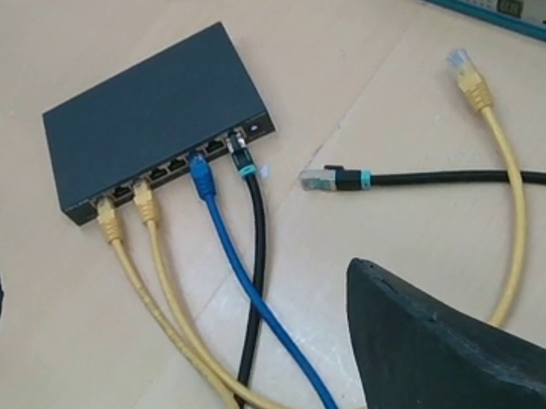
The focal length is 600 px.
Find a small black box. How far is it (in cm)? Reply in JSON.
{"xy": [134, 128], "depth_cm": 42.7}
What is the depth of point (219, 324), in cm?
35.6
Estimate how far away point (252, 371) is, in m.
0.336
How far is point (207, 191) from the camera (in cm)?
39.0
